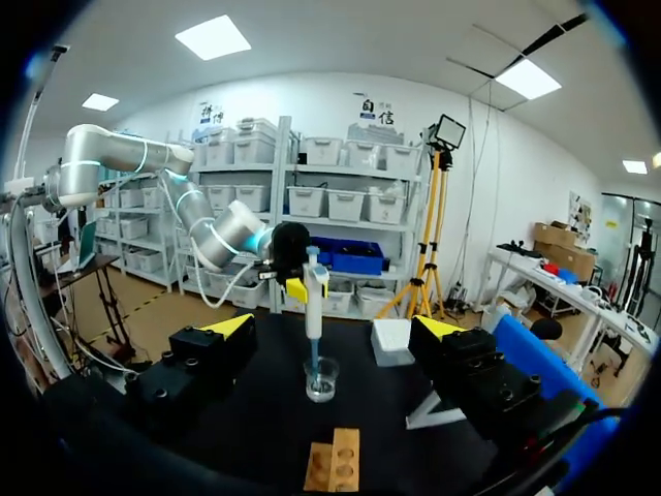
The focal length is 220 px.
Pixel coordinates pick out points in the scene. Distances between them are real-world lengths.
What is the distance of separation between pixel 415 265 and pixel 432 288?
754 millimetres

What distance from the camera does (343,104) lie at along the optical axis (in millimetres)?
2018

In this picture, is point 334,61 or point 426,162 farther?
point 334,61

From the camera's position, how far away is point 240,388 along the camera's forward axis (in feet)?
1.148

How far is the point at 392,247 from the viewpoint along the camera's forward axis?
7.460 ft

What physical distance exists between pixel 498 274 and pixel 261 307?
9.503 ft

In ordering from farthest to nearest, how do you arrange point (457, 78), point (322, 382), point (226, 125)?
point (226, 125)
point (457, 78)
point (322, 382)

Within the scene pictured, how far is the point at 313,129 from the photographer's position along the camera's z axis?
2088mm

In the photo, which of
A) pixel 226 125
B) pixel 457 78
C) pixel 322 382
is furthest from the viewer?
pixel 226 125

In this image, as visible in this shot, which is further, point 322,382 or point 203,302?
point 203,302

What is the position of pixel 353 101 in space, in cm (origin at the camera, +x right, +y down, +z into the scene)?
(20.4, -151.1, 200.6)

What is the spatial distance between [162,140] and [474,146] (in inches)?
162.87

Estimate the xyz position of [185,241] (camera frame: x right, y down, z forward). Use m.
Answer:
(-1.522, -0.003, 1.844)

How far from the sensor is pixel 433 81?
1.788 meters

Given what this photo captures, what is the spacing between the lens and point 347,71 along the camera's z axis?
6.318 ft

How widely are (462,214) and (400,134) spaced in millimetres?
1122

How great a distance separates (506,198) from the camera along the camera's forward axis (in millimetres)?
2116

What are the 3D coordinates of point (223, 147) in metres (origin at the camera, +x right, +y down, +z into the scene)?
(-1.004, -0.851, 1.652)

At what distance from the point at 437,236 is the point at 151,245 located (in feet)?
10.166

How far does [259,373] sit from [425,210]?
1.606 m

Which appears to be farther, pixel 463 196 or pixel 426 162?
pixel 463 196

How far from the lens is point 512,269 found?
1573mm

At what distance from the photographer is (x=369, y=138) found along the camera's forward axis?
2.065 meters
